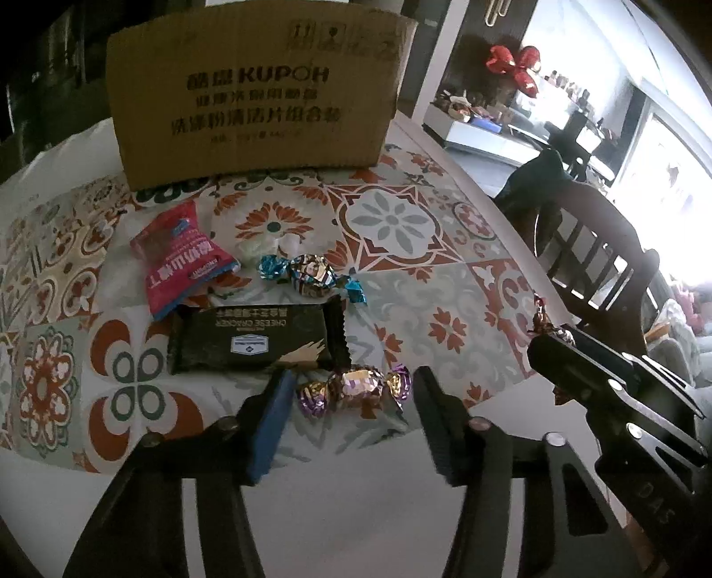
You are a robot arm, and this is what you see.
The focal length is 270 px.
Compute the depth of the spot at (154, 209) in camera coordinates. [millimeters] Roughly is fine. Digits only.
171
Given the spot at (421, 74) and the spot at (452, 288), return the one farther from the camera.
spot at (421, 74)
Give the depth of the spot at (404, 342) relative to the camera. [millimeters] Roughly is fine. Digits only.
151
